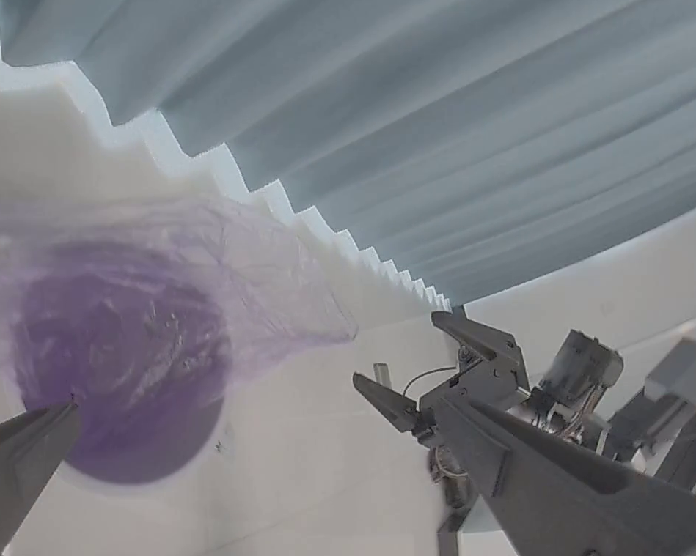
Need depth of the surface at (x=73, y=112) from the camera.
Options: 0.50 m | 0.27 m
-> 0.50 m
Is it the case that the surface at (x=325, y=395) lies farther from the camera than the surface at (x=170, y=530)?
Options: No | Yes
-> Yes
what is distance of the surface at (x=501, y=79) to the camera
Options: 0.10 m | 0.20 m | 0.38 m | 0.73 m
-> 0.73 m
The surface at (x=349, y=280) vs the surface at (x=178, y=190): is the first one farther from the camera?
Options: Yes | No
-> Yes
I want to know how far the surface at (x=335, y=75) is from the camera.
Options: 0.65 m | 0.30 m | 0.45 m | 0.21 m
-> 0.65 m
